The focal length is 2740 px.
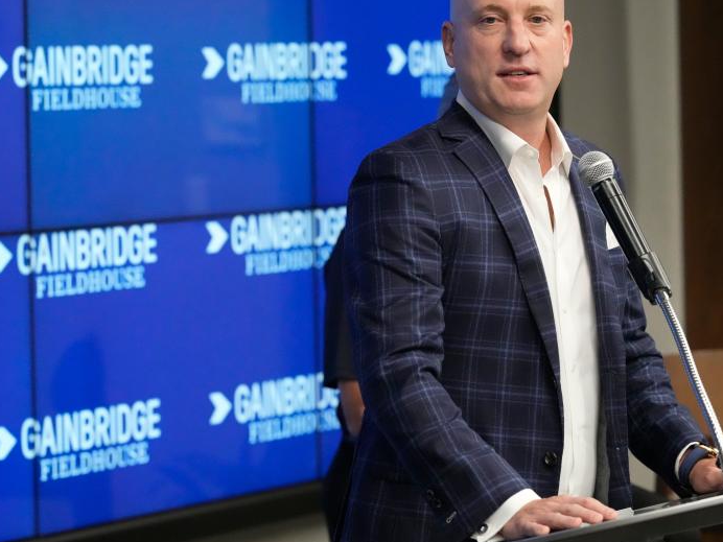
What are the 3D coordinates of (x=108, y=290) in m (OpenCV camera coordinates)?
(-0.54, 0.04, 5.88)

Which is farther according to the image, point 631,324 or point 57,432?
point 57,432

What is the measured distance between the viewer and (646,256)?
3283 mm

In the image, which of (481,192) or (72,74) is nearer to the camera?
(481,192)

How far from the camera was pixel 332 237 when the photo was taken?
662cm

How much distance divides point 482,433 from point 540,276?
0.73 feet

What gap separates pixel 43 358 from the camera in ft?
18.8

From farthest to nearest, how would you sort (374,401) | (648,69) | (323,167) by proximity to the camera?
(648,69)
(323,167)
(374,401)

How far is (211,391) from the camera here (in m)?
6.18

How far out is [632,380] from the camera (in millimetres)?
3945

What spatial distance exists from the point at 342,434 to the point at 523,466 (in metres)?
2.75

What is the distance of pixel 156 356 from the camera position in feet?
19.7

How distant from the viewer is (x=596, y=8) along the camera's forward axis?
7873mm

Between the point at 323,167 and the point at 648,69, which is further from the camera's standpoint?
the point at 648,69

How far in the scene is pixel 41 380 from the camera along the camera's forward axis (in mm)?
5709

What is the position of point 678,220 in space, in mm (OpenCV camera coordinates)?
(960, -152, 8302)

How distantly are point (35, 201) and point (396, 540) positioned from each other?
7.18 feet

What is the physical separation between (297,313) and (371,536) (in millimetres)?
2780

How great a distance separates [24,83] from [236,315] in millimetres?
894

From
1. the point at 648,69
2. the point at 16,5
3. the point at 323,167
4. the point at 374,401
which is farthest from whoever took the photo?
the point at 648,69

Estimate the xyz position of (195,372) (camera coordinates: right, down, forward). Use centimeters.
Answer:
(-37, 23, 612)

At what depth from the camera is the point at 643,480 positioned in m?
8.21

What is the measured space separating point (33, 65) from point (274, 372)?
110 cm
